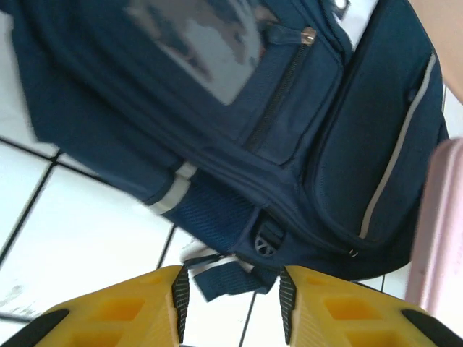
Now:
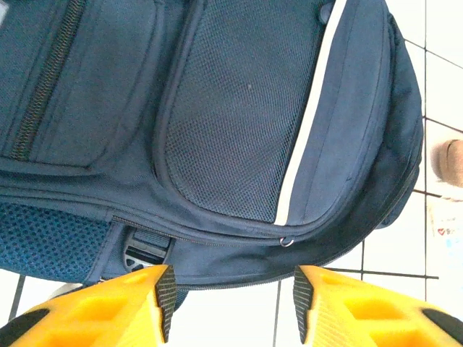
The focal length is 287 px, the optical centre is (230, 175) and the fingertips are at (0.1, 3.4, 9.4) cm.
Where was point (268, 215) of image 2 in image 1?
[357, 228]
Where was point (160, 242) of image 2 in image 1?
[278, 233]
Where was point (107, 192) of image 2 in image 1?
[272, 186]
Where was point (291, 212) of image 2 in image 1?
[369, 229]
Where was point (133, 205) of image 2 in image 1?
[282, 200]
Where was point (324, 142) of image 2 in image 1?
[398, 178]
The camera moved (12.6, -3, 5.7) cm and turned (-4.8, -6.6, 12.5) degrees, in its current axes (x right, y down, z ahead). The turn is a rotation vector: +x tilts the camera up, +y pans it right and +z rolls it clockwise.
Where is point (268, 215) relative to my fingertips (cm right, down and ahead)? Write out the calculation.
Match in image 1: (357, 228)
Lens distortion: small
With the camera's turn undone = (357, 228) rotated by (4.8, 6.6, -12.5) degrees = (404, 172)
Shift in x = 404 - 268 = 136 px
Pixels from centre = 404 - 230 = 174 px
Depth = (focal length × move right - pixels from centre × move ahead) / shift = (287 × 12.6 - 174 × 5.7) / 136 = (3616.2 - 991.8) / 136 = 2624.4 / 136 = 19.3 cm
Right of the camera = (x - centre x) × depth / focal length = (268 - 230) × 19.3 / 287 = 2.6 cm
Down from the camera = (y - centre y) × depth / focal length = (215 - 175) × 19.3 / 287 = 2.7 cm
From the fingertips = (right, down, depth) - fingertips = (2.6, 2.7, 19.3) - (0.1, 3.4, 9.4) = (2.5, -0.7, 9.9) cm
Between the fingers? no
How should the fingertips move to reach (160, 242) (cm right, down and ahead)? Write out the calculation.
Match in image 1: (278, 233)
Lens distortion: small
With the camera's turn undone = (278, 233) rotated by (4.8, 6.6, -12.5) degrees = (321, 194)
Shift in x = 321 - 160 = 161 px
Pixels from centre = 321 - 230 = 91 px
Depth = (focal length × move right - pixels from centre × move ahead) / shift = (287 × 12.6 - 91 × 5.7) / 161 = (3616.2 - 518.7) / 161 = 3097.5 / 161 = 19.2 cm
Right of the camera = (x - centre x) × depth / focal length = (160 - 230) × 19.2 / 287 = -4.7 cm
Down from the camera = (y - centre y) × depth / focal length = (242 - 175) × 19.2 / 287 = 4.5 cm
From the fingertips = (right, down, depth) - fingertips = (-4.7, 4.5, 19.2) - (0.1, 3.4, 9.4) = (-4.8, 1.1, 9.8) cm
Between the fingers? no
